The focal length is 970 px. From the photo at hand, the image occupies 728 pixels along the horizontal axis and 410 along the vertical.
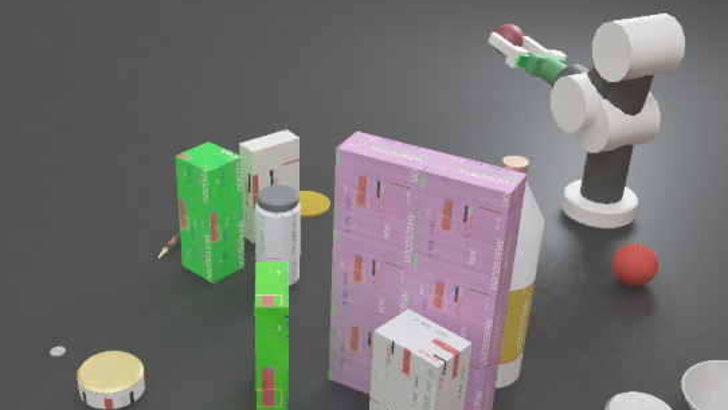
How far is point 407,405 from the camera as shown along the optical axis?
1130mm

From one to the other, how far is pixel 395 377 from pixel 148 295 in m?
0.476

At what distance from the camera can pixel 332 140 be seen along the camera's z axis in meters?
1.923

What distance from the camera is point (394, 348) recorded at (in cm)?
111.1

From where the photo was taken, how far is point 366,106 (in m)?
2.072

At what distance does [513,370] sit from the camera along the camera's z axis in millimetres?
1285

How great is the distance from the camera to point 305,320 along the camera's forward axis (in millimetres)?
1396

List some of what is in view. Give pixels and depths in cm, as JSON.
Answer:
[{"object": "jar", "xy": [278, 227], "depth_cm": 140.5}, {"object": "box", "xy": [422, 256], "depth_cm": 112.5}, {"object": "can", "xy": [110, 381], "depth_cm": 120.3}]

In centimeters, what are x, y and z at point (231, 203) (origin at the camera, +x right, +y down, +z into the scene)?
(-19.7, -0.2, 143.6)

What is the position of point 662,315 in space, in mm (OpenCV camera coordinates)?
(436, 162, 1451)

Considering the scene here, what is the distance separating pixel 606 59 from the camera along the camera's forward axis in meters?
1.548

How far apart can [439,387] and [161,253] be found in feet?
1.982

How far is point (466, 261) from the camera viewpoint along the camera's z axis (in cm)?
109.9

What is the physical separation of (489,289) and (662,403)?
29.9 centimetres
